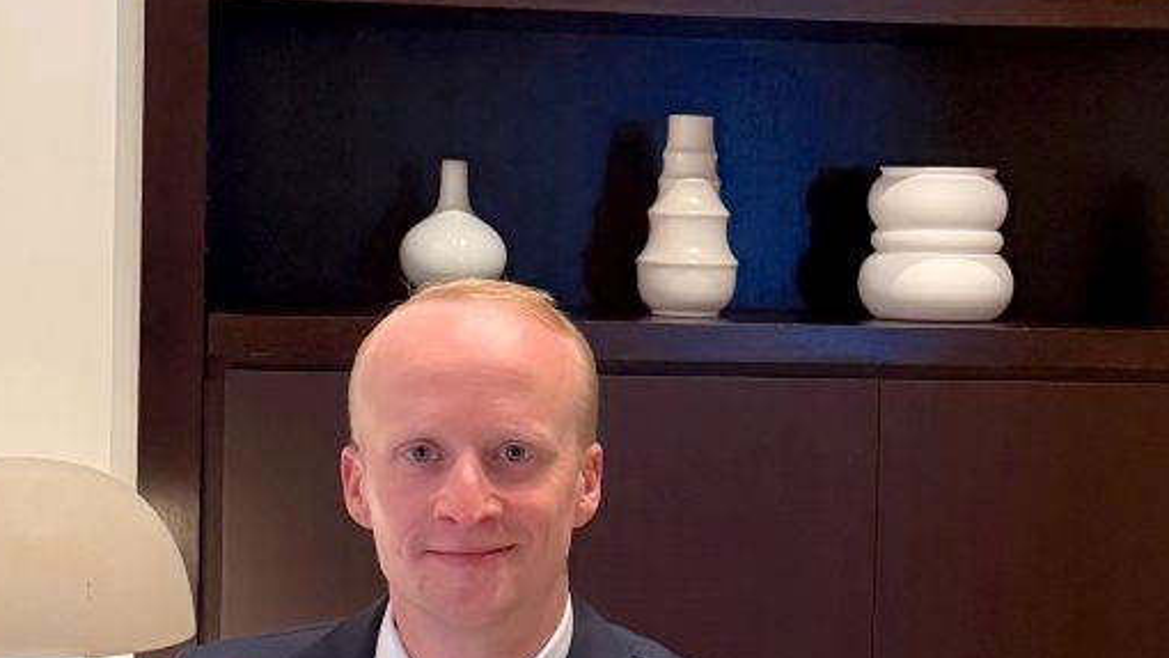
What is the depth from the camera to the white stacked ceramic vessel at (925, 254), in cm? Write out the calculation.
Edge pixels: (857, 278), (1014, 279)
Actual size across the line of sight ≈ 20.8 cm
Apparent size = sqrt((1014 - 857)^2 + (279 - 278)^2) = 157 px
Focal length ≈ 2810 px
Depth = focal length * actual size / apparent size = 2810 * 20.8 / 157 = 372.3 cm
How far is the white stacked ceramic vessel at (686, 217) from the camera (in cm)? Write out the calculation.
Edge pixels: (686, 114), (686, 319)
Actual size across the line of sight ≈ 27.5 cm
Apparent size = 319 - 114 = 205 px
Depth = focal length * actual size / apparent size = 2810 * 27.5 / 205 = 377.0 cm
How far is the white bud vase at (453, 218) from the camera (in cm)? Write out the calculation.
Edge pixels: (452, 158), (452, 284)
Actual size across the line of sight ≈ 16.7 cm
Apparent size = 284 - 158 = 126 px
Depth = focal length * actual size / apparent size = 2810 * 16.7 / 126 = 372.4 cm
